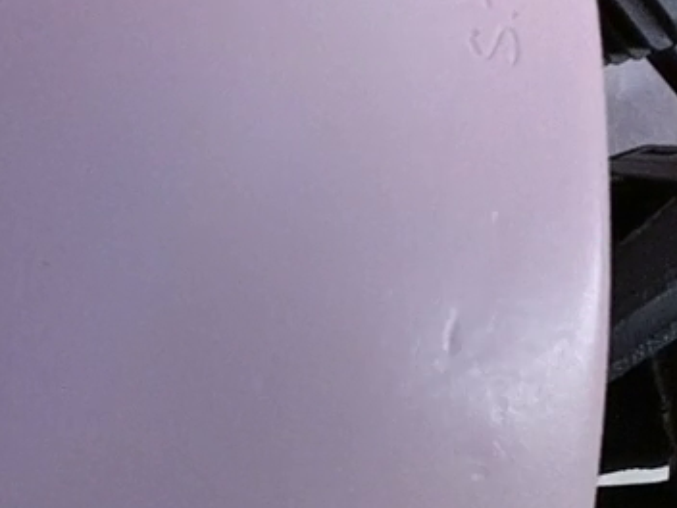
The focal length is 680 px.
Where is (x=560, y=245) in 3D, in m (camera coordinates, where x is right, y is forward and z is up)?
(0.022, 0.064, 0.001)

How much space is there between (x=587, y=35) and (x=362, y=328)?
0.038 m

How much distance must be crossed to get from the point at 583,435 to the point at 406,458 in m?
0.019

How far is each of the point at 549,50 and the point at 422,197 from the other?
2.0cm

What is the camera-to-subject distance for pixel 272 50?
5.9cm

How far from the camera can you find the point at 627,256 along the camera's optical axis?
0.324ft

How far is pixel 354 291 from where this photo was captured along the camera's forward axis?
61mm

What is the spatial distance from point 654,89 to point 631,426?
0.525 ft

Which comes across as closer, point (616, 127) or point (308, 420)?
point (308, 420)

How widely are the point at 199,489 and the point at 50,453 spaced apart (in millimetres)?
14

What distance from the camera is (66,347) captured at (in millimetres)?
57

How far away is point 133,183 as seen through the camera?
5.7cm

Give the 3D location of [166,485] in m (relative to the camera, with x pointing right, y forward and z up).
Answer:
(-0.016, 0.058, -0.021)

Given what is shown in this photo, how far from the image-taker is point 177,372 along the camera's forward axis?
58 mm

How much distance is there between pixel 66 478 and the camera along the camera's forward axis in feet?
0.186

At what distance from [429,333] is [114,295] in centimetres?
2.9

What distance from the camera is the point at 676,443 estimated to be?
0.104 metres

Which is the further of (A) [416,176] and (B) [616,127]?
(B) [616,127]

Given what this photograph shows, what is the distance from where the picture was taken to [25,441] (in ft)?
0.184

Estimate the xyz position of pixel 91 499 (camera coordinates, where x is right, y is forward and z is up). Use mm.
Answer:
(-23, 57, -23)
